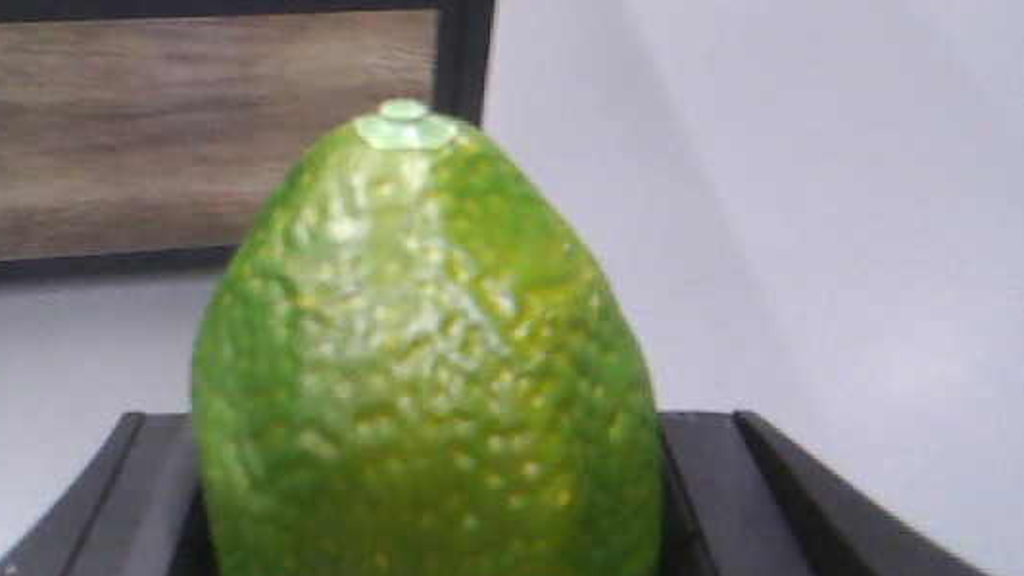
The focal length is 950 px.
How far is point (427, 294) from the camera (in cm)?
10.9
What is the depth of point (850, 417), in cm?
135.8
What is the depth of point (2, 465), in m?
1.253
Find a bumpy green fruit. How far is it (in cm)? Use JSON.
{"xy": [427, 411], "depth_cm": 10.2}
